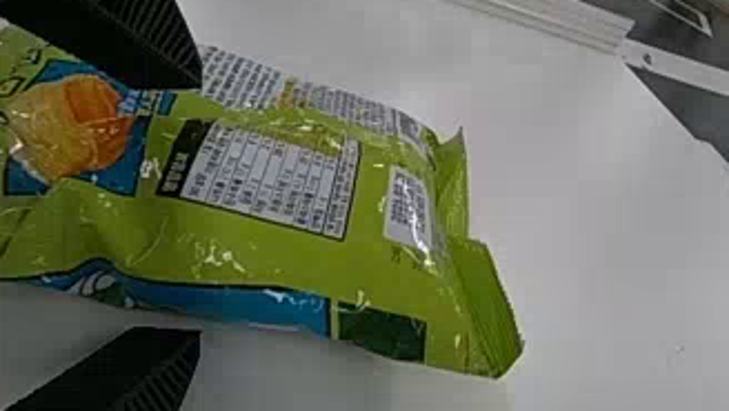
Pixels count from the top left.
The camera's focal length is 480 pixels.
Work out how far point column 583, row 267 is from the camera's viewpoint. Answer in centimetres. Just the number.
28.1
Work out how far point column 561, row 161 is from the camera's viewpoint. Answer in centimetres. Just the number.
36.8
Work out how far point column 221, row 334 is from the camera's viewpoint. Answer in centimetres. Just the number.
18.8
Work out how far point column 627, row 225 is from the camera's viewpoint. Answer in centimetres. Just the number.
32.9
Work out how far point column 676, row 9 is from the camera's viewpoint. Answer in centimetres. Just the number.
532.5
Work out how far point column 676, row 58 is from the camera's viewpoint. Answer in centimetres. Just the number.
380.1
